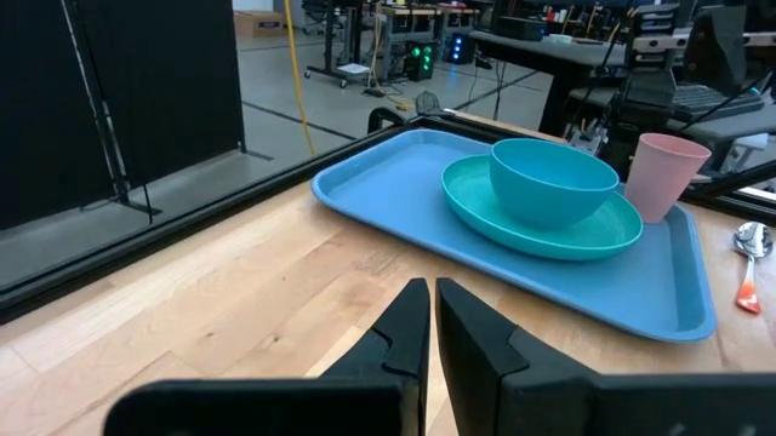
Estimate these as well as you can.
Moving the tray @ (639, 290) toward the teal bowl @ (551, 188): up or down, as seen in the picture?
up
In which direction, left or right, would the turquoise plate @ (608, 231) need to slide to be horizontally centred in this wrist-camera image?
left
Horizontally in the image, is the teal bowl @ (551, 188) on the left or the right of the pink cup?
left
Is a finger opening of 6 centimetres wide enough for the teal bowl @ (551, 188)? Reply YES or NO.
NO
